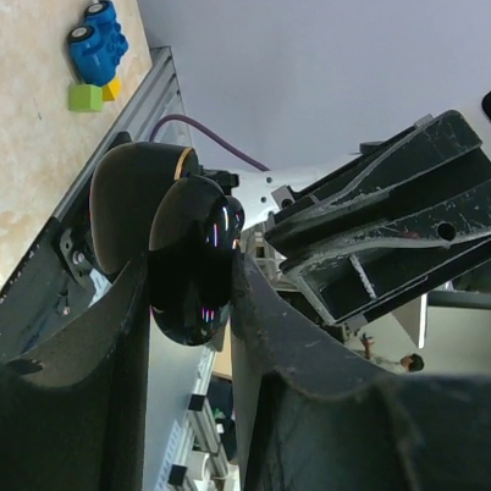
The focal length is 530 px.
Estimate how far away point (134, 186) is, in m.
0.153
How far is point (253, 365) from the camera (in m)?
0.090
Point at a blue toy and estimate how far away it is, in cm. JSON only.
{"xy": [95, 39], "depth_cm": 53.1}
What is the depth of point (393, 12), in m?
0.684
